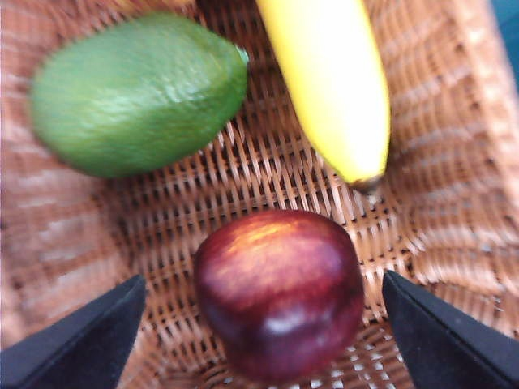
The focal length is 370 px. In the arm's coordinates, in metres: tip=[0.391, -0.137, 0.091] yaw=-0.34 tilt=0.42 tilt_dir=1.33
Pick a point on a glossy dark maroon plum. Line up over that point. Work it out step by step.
Glossy dark maroon plum: pixel (280, 294)
Going straight down, the gripper lands at: (268, 282)
Offset right in the image ≈ 0.004 m
Offset up in the image ≈ -0.004 m
Image right, in the arm's axes = (cos(yaw), sin(yaw)) = (cos(-0.34), sin(-0.34)) = (0.943, -0.333)
Image up, in the arm's axes = (-sin(yaw), cos(yaw)) = (0.333, 0.943)
Move = offset right × image right + offset up × image up = 0.004 × (0.943, -0.333) + (-0.004) × (0.333, 0.943) = (0.002, -0.005) m
New position = tip + move = (0.391, -0.137) + (0.002, -0.005) = (0.393, -0.142) m
Distance to move = √(0.002² + (-0.005)²) = 0.005 m
Lined up before the move (within 0.02 m)? 0.005 < 0.02, so yes
